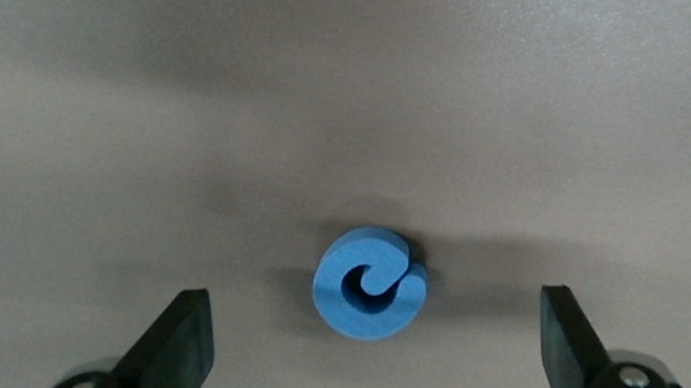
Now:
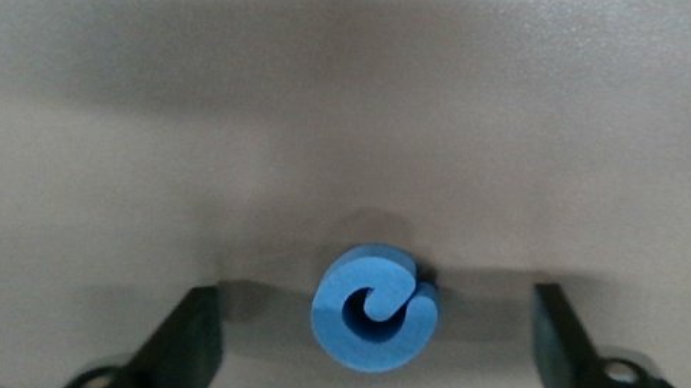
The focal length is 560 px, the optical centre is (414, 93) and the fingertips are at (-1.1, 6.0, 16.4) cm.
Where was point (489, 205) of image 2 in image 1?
[478, 196]
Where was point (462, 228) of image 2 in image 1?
[453, 216]
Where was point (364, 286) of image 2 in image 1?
[362, 264]
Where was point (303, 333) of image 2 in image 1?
[304, 303]
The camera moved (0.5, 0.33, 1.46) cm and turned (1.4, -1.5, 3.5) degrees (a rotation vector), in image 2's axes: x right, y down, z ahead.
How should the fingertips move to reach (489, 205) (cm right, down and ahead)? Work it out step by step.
Match in image 1: (478, 196)
Lens distortion: small
Corrected for the turn = (478, 196) rotated by (-1.4, 1.5, -3.5) degrees = (500, 206)
Parallax in x = 500 - 489 = 11 px
Pixels from centre = 500 - 414 = 86 px
Depth = (focal length × move right - pixels from centre × move ahead) / parallax = (560 × 0.5 - 86 × 1.46) / 11 = (280 - 125.56) / 11 = 154.44 / 11 = 14.0 cm
Right of the camera = (x - centre x) × depth / focal length = (489 - 414) × 14.0 / 560 = 1.9 cm
Down from the camera = (y - centre y) × depth / focal length = (205 - 93) × 14.0 / 560 = 2.8 cm
From the fingertips = (right, down, depth) - fingertips = (1.9, 2.8, 14.0) - (-1.1, 6.0, 16.4) = (3.0, -3.2, -2.4) cm
If I closed now, would that point be between the fingertips? no
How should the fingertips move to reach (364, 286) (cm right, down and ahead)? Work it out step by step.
Match in image 1: (362, 264)
Lens distortion: small
Corrected for the turn = (362, 264) rotated by (-1.4, 1.5, -3.5) degrees = (387, 281)
Parallax in x = 387 - 364 = 23 px
Pixels from centre = 387 - 414 = -27 px
Depth = (focal length × move right - pixels from centre × move ahead) / parallax = (560 × 0.5 - (-27) × 1.46) / 23 = (280 - (-39.42)) / 23 = 319.42 / 23 = 13.9 cm
Right of the camera = (x - centre x) × depth / focal length = (364 - 414) × 13.9 / 560 = -1.2 cm
Down from the camera = (y - centre y) × depth / focal length = (286 - 93) × 13.9 / 560 = 4.8 cm
From the fingertips = (right, down, depth) - fingertips = (-1.2, 4.8, 13.9) - (-1.1, 6.0, 16.4) = (-0.1, -1.2, -2.5) cm
If I closed now, would that point be between the fingertips? maybe
